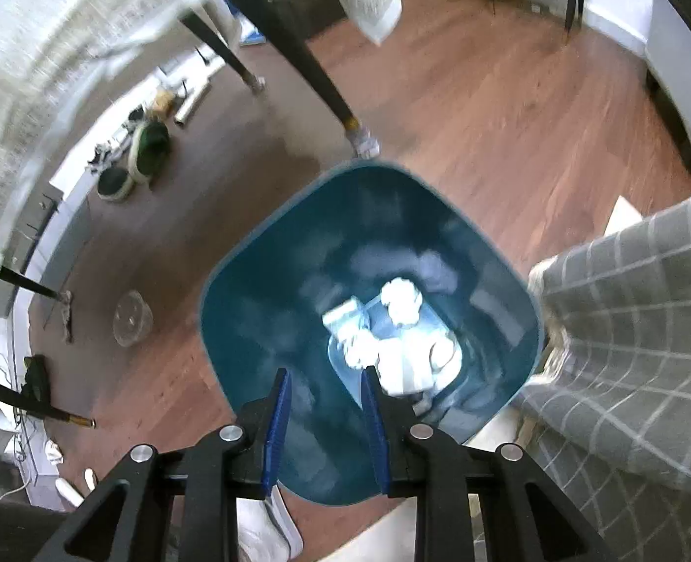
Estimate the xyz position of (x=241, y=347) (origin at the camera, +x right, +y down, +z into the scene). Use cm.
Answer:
(-10.0, 6.4, 27.5)

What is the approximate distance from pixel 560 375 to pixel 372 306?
12.06 inches

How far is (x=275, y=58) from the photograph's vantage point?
88.5 centimetres

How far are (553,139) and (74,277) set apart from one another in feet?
5.299

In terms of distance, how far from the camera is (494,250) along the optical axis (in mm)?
192

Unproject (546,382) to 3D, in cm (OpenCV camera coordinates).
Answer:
(22.1, 10.6, 26.2)

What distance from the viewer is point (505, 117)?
550mm

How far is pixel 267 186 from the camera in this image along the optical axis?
654mm

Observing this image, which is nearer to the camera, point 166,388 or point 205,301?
point 205,301

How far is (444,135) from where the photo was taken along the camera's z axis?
1.885ft

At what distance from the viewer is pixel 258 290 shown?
0.303 metres

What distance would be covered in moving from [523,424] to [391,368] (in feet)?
0.745

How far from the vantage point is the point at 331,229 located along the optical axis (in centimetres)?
30.8

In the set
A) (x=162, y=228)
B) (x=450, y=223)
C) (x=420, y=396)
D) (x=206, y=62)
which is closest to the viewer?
(x=450, y=223)

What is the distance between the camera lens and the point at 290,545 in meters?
0.358

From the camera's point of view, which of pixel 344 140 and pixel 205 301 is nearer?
pixel 205 301

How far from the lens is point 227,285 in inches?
10.25

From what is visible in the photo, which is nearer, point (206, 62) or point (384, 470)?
point (384, 470)

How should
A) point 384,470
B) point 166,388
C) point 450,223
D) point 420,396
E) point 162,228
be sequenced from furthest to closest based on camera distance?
1. point 162,228
2. point 166,388
3. point 420,396
4. point 450,223
5. point 384,470

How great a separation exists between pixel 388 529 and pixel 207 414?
40.5 centimetres

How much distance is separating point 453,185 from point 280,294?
393 mm

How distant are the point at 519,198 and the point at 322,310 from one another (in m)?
0.415

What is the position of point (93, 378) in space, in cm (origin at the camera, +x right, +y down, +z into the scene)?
(-76.8, 29.0, 65.0)
